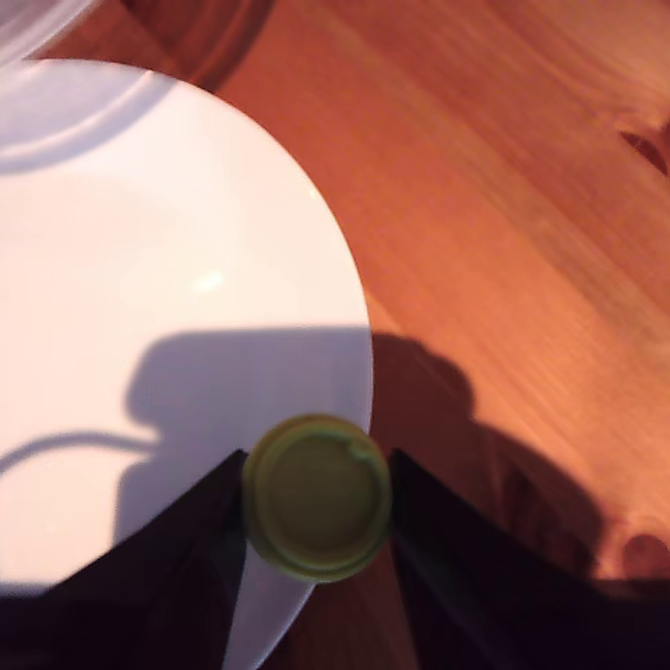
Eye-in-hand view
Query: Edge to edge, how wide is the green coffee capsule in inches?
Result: 1.1 inches.
